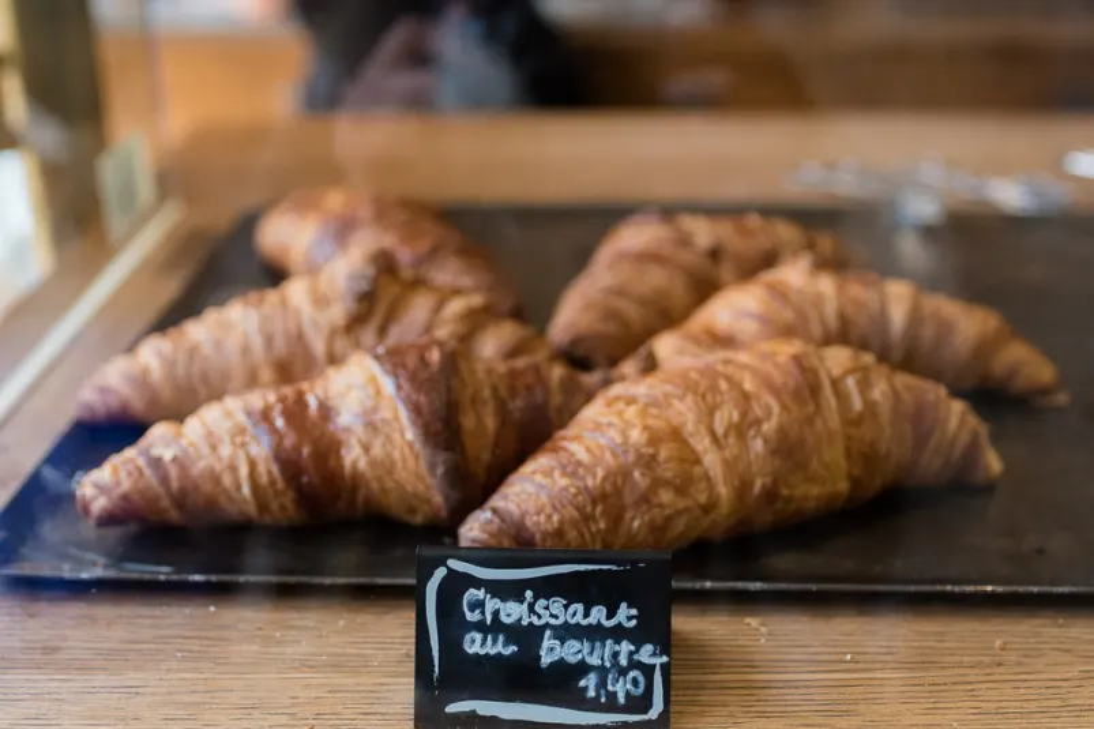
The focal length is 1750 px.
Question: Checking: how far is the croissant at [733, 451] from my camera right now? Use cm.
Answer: Approximately 47.9cm

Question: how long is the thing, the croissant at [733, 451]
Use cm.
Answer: Approximately 14.5cm

